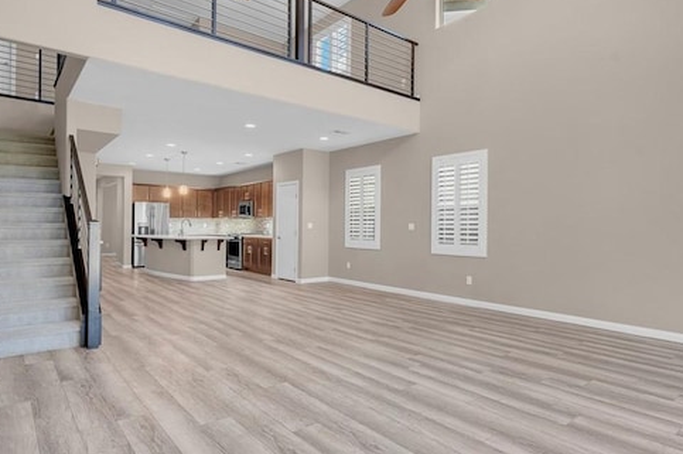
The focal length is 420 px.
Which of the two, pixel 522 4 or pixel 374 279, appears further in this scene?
pixel 374 279

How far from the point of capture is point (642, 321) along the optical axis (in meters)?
4.52

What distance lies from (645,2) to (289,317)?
521 centimetres

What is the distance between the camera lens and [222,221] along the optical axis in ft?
41.3

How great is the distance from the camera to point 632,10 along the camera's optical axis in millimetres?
4683

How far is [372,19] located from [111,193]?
331 inches

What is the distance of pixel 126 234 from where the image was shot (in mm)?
10467

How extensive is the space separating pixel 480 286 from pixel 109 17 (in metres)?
5.37

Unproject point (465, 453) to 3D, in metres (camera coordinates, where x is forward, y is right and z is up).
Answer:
(2.05, 0.60, -1.10)

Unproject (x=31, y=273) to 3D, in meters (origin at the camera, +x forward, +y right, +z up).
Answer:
(4.12, -3.11, -0.47)

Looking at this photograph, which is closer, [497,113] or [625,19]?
[625,19]

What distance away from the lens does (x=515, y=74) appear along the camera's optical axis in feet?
18.5

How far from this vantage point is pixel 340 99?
5648mm

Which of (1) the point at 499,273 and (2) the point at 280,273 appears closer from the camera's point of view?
(1) the point at 499,273

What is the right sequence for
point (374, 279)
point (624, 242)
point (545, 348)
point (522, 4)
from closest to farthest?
point (545, 348)
point (624, 242)
point (522, 4)
point (374, 279)

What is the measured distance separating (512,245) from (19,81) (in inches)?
321

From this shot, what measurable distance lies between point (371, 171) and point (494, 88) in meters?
2.54

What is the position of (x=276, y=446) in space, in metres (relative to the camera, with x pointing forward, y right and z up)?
(2.06, -0.33, -1.09)

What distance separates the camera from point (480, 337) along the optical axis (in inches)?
169

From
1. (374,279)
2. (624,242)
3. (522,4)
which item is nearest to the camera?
(624,242)

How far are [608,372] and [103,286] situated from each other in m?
7.28

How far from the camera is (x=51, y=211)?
16.1 ft

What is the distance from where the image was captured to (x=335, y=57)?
30.4 ft
